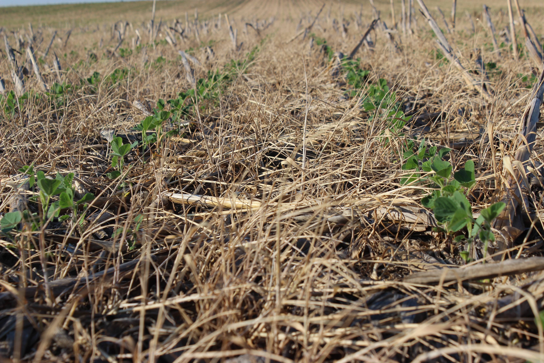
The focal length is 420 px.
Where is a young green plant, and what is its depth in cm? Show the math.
Location: (459, 204)
Edge pixels: (433, 158), (486, 254)
Apparent size = √((486 - 433)² + (254 - 158)²) = 110 px
Actual size ≈ 14.0 cm
Distance = focal length · actual size / apparent size = 420 · 14.0 / 110 = 53.5 cm
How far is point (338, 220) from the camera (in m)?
0.62
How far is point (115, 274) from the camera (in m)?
0.54
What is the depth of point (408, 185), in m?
0.65
